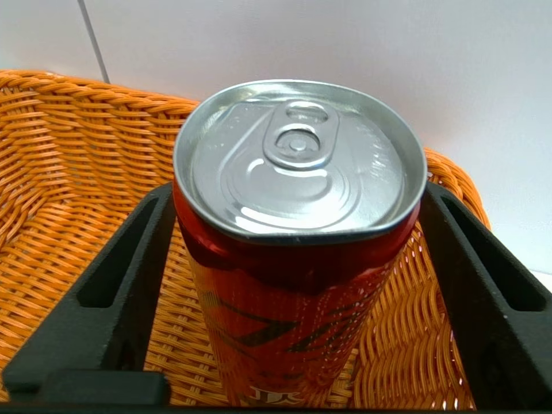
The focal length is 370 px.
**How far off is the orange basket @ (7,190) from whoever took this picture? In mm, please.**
That's 233 millimeters.

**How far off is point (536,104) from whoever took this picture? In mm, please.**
That's 177 millimeters.

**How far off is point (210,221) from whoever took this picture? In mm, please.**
That's 73 millimeters.

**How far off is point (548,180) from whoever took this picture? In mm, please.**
That's 207 millimeters.

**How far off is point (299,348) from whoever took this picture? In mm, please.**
That's 100 millimeters.

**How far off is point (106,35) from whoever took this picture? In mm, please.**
That's 196 millimeters.

